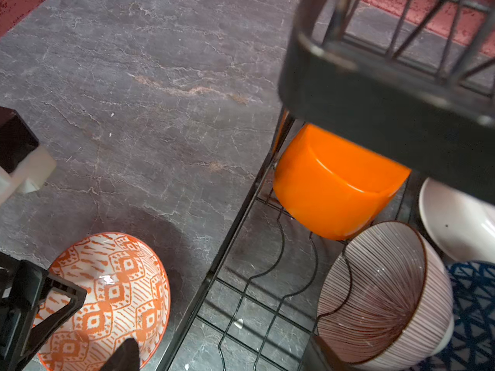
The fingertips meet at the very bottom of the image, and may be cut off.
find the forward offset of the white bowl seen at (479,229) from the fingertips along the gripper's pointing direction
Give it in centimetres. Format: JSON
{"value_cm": 12.7}
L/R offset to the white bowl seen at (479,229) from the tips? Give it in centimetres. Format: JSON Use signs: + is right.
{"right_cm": 21.6}
